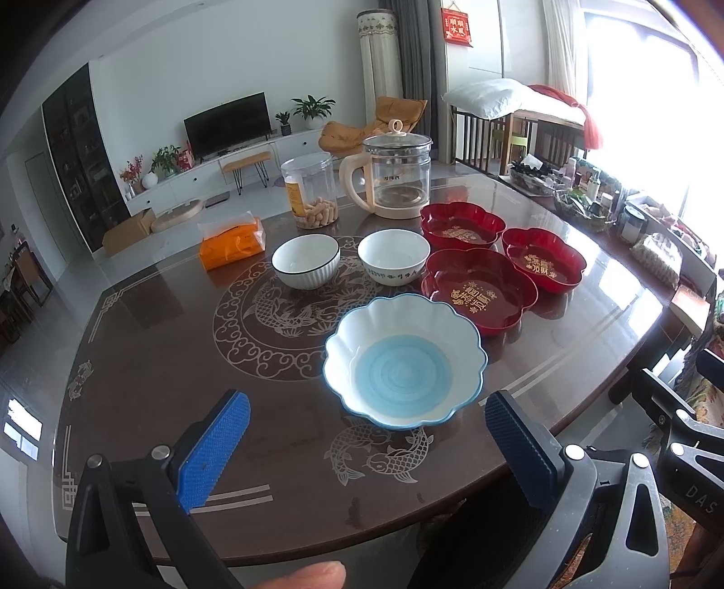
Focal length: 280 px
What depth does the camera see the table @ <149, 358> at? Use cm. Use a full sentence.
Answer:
In this image, the depth of the table @ <149, 358> is roughly 37.7 cm.
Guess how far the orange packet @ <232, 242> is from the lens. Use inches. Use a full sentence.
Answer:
Along the camera's viewing axis, the orange packet @ <232, 242> is 20.6 in out.
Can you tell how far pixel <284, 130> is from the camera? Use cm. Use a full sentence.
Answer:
From where the picture was taken, pixel <284, 130> is about 230.7 cm away.
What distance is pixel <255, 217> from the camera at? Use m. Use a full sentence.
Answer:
Seen from the camera, pixel <255, 217> lies at a depth of 0.556 m.
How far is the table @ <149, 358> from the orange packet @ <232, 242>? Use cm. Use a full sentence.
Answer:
The vector from the table @ <149, 358> to the orange packet @ <232, 242> has a length of 28.9 cm.
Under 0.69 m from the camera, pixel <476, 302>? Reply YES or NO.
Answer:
YES
